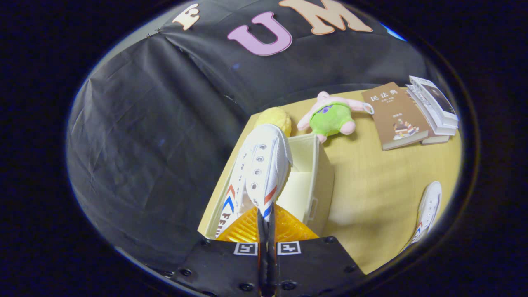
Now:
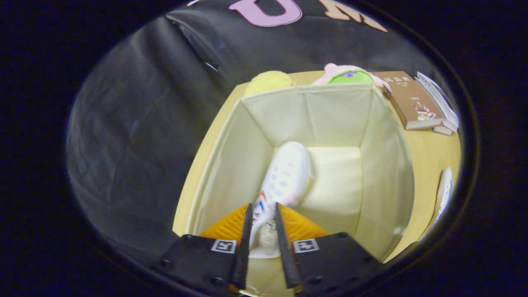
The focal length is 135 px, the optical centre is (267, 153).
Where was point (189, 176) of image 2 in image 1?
[216, 191]
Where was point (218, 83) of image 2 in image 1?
[237, 113]
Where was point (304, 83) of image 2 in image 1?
[302, 114]
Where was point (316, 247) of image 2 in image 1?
on the gripper
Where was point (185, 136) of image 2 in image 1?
[212, 159]
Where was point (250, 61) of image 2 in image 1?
[260, 92]
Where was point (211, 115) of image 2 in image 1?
[234, 141]
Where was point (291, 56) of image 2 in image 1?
[293, 85]
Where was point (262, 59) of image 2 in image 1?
[269, 90]
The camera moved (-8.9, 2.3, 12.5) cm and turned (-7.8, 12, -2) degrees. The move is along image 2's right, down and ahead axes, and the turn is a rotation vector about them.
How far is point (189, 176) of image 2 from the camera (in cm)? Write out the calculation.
Match in image 1: (216, 191)
Lens distortion: too large to triangulate
Estimated depth ≈ 41.4 cm
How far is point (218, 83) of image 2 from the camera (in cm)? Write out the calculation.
Match in image 1: (237, 113)
Lens distortion: too large to triangulate
Estimated depth ≈ 67.3 cm
